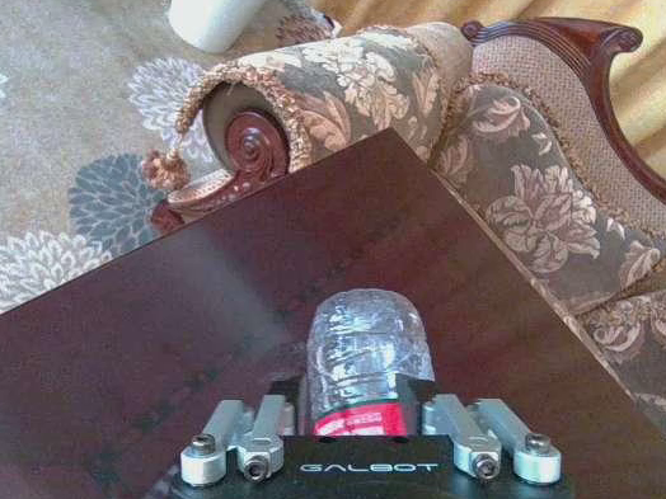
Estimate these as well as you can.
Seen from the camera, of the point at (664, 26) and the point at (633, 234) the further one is the point at (664, 26).
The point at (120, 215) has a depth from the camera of 124 centimeters.
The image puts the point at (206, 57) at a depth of 177 centimeters.
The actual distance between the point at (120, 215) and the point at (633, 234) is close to 131 centimeters.
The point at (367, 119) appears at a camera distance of 95 centimeters.
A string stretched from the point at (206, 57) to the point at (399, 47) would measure 87 centimeters.
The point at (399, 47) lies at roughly 117 centimeters from the camera.
